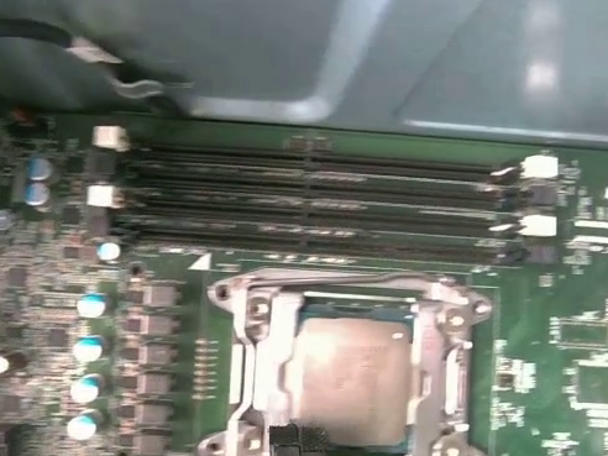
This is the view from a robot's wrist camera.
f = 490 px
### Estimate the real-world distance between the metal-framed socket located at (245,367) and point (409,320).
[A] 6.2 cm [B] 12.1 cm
[A]

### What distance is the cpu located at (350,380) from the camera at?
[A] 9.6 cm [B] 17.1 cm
[B]

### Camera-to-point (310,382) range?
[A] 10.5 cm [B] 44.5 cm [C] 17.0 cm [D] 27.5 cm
[C]

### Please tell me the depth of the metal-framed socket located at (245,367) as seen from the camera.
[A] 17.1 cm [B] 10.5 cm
[A]

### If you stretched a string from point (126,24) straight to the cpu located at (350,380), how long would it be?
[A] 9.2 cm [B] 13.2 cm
[B]

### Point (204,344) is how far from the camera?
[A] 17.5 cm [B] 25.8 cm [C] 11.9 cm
[A]

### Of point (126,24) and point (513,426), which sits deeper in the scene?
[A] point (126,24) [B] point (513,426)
[B]

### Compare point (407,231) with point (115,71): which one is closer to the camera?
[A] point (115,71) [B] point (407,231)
[A]

